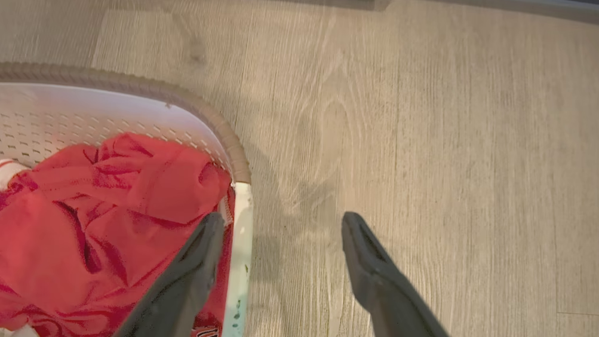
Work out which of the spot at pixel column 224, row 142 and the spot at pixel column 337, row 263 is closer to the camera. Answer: the spot at pixel column 224, row 142
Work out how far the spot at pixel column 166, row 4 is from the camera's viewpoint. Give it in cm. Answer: 35.8 centimeters
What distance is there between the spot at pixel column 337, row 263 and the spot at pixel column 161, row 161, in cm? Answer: 20.4 centimeters
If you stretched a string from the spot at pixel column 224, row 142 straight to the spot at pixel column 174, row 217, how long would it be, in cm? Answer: 9.1 centimeters
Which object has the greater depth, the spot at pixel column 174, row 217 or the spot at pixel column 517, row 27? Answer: the spot at pixel column 517, row 27
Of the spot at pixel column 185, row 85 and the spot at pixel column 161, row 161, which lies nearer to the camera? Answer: the spot at pixel column 161, row 161
